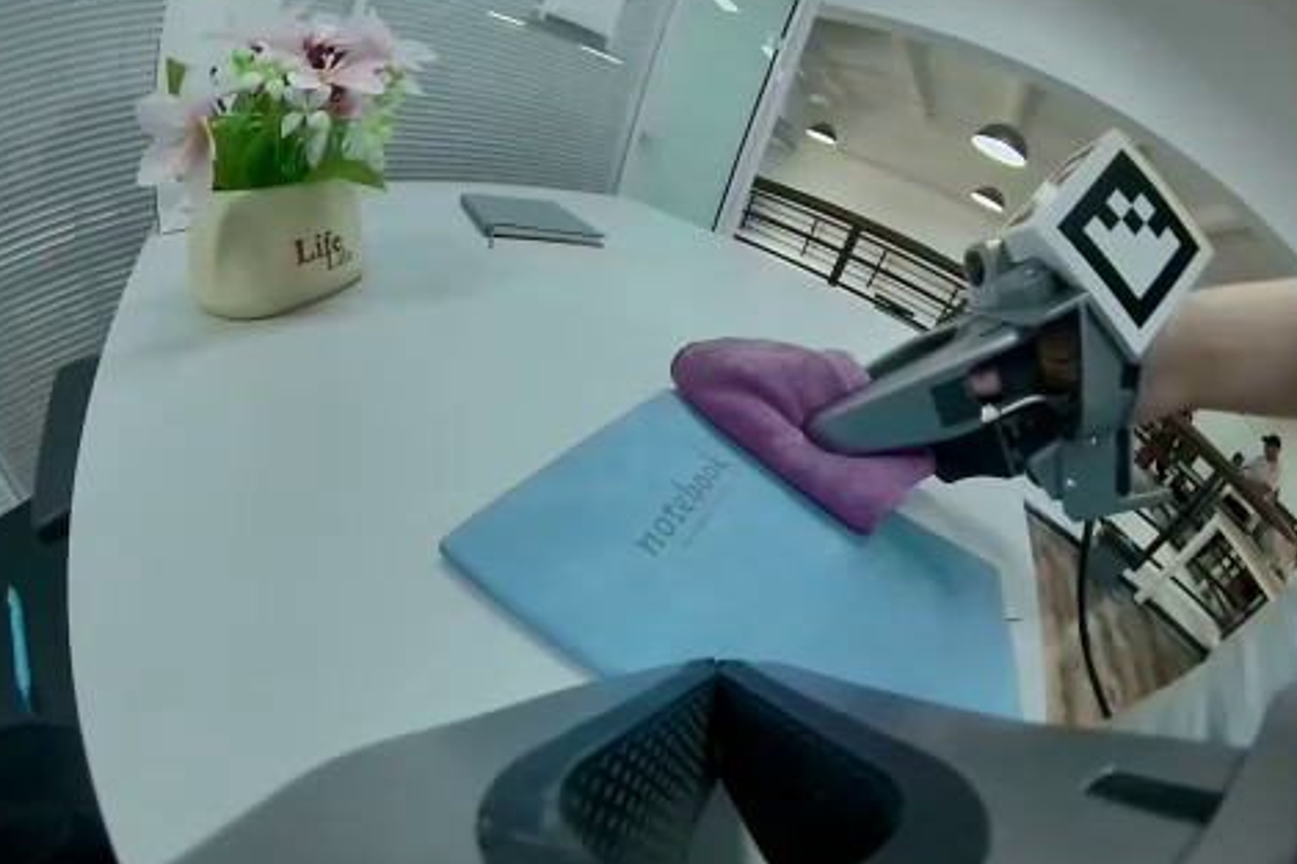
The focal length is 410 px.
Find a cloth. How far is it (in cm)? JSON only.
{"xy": [774, 401], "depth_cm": 20.3}
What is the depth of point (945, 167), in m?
3.27
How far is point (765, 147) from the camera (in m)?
2.23
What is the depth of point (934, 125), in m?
3.09
